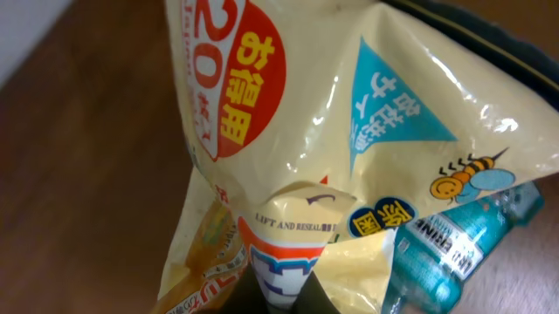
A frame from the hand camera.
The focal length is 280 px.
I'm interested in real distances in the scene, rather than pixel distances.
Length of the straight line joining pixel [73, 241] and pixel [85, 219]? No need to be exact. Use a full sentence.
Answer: As the crow flies, pixel [73, 241] to pixel [85, 219] is 2 centimeters.
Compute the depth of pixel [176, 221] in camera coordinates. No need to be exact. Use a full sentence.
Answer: From where the picture was taken, pixel [176, 221] is about 26 centimeters away.
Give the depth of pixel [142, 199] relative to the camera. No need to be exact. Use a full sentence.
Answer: Pixel [142, 199] is at a depth of 27 centimeters.
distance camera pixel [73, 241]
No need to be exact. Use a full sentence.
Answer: The z-distance from the camera to pixel [73, 241] is 26 centimeters.
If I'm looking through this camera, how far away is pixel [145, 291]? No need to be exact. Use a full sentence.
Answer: From where the picture was taken, pixel [145, 291] is about 25 centimeters away.
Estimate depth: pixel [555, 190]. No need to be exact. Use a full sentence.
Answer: Along the camera's viewing axis, pixel [555, 190] is 25 centimeters out.
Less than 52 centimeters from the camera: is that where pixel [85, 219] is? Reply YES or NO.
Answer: YES
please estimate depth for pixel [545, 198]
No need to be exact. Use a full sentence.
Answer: Pixel [545, 198] lies at roughly 25 centimeters from the camera.
